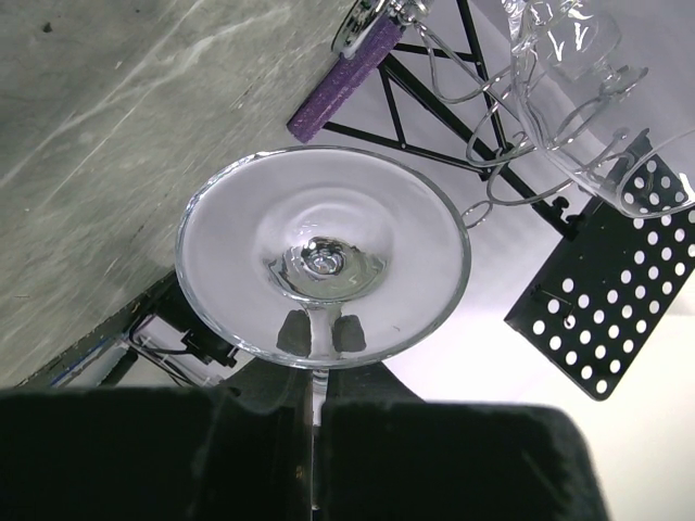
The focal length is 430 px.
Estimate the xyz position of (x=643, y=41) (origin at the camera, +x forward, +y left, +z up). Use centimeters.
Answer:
(17.5, -12.4, 9.2)

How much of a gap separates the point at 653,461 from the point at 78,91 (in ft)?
5.060

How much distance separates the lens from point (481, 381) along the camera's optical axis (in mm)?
1071

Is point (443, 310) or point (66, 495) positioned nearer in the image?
point (66, 495)

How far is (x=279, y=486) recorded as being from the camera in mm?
62

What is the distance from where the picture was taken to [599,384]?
0.715 meters

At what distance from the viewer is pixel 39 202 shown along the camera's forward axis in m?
0.143

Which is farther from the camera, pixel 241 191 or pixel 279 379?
pixel 241 191

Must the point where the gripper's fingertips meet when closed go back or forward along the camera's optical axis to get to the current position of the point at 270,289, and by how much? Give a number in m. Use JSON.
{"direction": "back", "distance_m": 0.032}

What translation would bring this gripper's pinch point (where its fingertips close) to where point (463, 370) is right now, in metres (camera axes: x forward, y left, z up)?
(0.908, -0.298, -0.250)

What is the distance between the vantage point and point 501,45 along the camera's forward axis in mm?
877

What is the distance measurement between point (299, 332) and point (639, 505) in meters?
1.565

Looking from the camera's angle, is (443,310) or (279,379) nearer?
(279,379)

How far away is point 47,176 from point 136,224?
13.9 cm

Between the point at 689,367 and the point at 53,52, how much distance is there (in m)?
1.434

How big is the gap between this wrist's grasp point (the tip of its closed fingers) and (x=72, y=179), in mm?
104

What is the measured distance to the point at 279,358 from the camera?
0.310 ft

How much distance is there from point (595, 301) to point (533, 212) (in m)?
0.318

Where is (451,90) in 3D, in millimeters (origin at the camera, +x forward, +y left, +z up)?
(890, -221, 363)

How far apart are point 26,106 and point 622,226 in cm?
81.5

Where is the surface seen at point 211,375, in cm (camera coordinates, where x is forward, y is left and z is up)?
(96.9, 30.8, -25.6)

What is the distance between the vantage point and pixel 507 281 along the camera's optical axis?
3.295 ft

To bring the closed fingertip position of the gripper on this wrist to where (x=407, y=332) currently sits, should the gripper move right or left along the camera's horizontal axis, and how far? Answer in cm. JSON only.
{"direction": "right", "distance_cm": 2.1}

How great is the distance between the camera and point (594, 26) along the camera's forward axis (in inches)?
6.90

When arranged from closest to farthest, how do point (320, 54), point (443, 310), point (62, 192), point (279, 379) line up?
point (279, 379) → point (443, 310) → point (62, 192) → point (320, 54)

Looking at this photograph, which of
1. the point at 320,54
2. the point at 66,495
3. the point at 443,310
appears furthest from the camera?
the point at 320,54

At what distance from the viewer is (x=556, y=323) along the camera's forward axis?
26.97 inches
